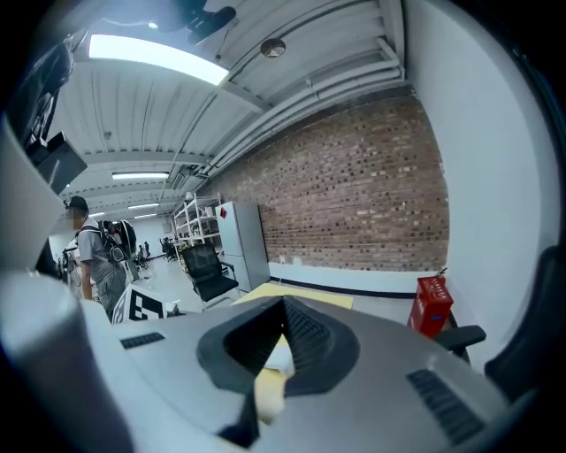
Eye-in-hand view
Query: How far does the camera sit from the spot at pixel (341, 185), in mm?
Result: 1478 millimeters
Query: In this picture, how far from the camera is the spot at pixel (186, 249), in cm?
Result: 151.6 centimeters
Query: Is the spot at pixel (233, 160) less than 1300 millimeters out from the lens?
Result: Nope
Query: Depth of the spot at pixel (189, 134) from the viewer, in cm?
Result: 171.8 centimeters
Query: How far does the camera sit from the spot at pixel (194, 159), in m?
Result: 2.314 meters
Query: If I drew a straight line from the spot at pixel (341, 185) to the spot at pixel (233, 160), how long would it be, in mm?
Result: 2199 millimeters
